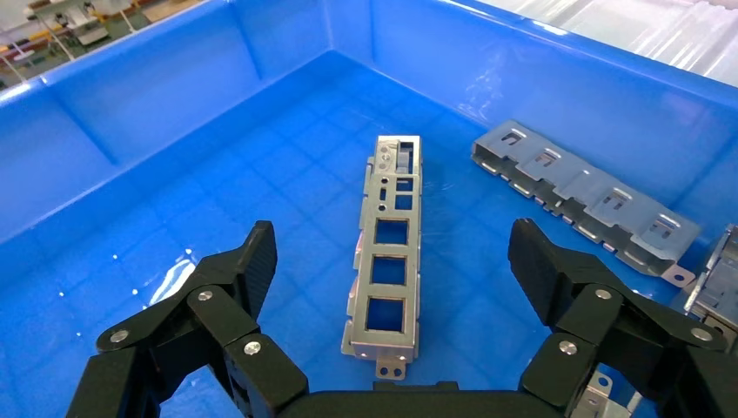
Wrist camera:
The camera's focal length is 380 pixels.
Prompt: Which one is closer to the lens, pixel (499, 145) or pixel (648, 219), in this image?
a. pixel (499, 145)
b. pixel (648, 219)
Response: b

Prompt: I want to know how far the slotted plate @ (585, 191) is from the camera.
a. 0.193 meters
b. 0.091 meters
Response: a

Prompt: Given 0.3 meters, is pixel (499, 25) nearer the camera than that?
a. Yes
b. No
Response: a

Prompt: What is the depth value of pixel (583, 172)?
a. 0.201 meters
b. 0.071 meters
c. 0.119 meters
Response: a

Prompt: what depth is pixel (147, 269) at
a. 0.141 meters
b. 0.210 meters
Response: b

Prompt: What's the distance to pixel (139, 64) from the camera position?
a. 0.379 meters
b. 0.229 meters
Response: b

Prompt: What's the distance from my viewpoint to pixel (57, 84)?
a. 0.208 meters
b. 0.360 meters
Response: a

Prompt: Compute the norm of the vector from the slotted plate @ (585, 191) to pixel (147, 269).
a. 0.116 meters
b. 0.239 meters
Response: b

